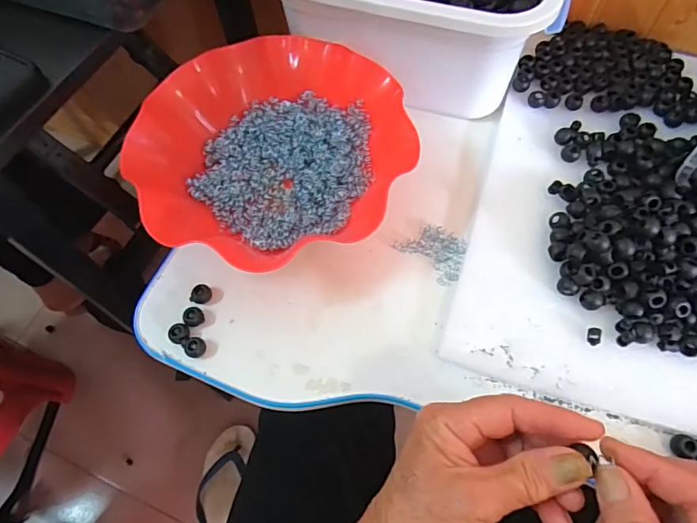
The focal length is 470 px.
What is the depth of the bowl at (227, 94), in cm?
40.1
